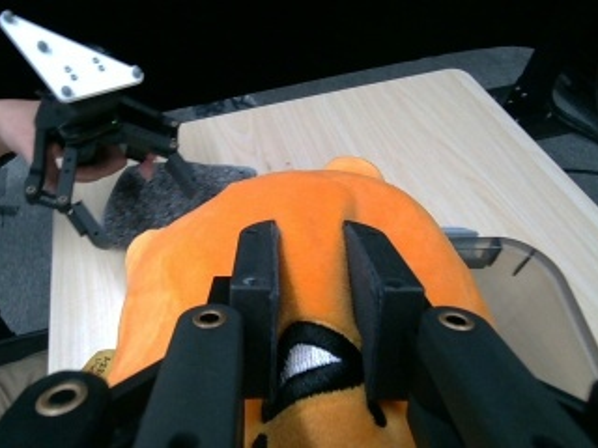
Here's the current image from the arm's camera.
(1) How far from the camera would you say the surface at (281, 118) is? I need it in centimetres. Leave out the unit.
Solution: 55.9
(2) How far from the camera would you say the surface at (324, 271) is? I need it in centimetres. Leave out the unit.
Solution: 9.5
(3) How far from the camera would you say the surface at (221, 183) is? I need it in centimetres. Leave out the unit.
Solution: 43.9
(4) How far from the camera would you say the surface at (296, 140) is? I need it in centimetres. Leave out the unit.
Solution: 53.4
